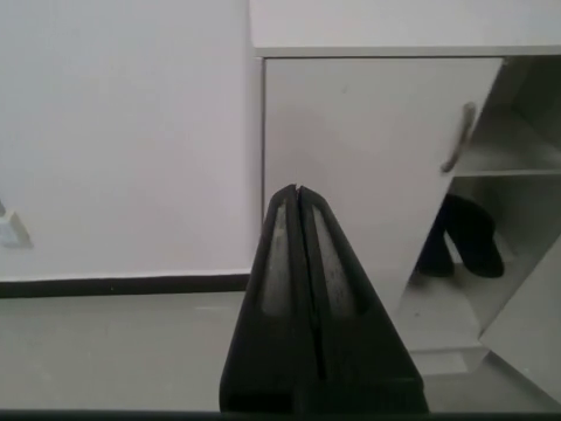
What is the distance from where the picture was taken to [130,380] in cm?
98.5

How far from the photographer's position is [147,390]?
97.3 cm

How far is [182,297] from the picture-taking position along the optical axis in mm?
1160

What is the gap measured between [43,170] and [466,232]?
3.160 ft

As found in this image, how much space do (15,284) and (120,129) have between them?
2.162 feet

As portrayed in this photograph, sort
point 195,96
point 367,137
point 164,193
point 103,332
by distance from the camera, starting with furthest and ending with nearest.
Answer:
point 103,332, point 164,193, point 195,96, point 367,137

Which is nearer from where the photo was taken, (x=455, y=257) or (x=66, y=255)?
(x=455, y=257)

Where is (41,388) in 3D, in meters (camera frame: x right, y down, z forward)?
(-0.629, 0.469, 0.961)

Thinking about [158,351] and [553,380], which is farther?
[158,351]

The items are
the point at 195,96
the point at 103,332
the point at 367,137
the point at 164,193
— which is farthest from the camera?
the point at 103,332

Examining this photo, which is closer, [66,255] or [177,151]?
[177,151]

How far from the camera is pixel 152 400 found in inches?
37.42

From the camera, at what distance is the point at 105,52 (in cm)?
68.9

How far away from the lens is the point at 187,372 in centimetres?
100.9

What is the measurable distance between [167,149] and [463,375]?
0.985 m

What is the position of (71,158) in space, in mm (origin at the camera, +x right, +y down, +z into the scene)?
(-467, -116, 829)

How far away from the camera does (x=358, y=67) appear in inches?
16.68

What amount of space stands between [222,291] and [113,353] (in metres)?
0.350

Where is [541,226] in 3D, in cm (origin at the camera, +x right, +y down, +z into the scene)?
(50.6, 3.1, 75.1)

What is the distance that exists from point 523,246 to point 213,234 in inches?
28.40

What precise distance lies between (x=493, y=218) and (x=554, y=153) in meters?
0.239

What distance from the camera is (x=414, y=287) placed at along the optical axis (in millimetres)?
1040

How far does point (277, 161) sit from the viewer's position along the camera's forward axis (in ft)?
1.624
